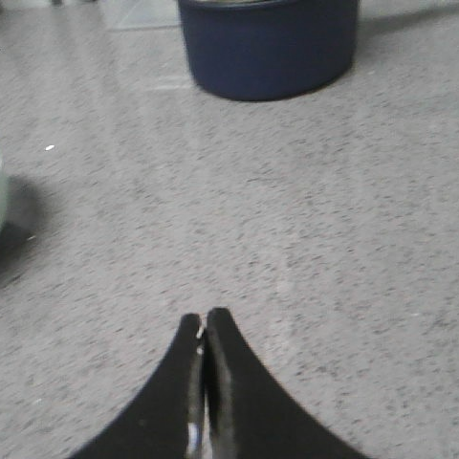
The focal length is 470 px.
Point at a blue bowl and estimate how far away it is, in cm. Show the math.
Location: (267, 50)
Edges: (186, 50), (354, 50)
Size in pixels = 354 - 186 = 168 px
True size ≈ 14.8 cm
Distance = focal length * true size / size in pixels = 470 * 14.8 / 168 = 41.4 cm
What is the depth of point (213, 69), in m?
0.41
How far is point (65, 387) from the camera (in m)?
0.24
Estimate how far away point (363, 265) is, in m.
0.27
